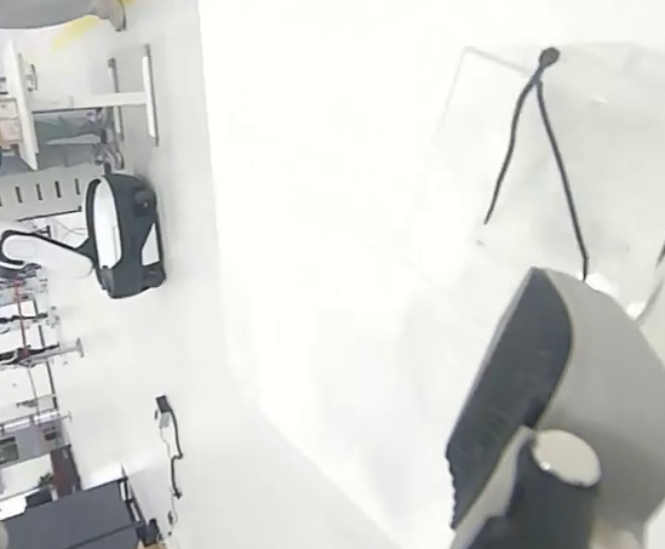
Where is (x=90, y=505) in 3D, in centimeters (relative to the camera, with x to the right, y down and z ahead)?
(-251.9, 239.7, 518.9)

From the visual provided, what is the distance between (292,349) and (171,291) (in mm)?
2676

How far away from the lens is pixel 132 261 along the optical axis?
9.122 feet

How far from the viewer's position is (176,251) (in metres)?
2.759

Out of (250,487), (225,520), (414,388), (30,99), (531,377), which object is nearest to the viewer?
(531,377)

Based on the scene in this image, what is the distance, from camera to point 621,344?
92 millimetres

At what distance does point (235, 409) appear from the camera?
8.302 ft

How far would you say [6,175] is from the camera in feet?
9.273

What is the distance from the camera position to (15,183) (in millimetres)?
2889

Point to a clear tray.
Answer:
[459, 93]

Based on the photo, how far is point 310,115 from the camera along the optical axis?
35.8 centimetres

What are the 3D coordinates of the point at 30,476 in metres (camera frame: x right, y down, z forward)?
(-3.448, 2.318, 5.591)

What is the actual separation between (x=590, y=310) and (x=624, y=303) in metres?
0.137

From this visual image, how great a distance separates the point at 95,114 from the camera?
3.023 m

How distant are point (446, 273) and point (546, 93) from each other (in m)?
0.095

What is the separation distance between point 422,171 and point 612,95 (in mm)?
95

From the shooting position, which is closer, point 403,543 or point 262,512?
point 403,543

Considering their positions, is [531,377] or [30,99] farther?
[30,99]
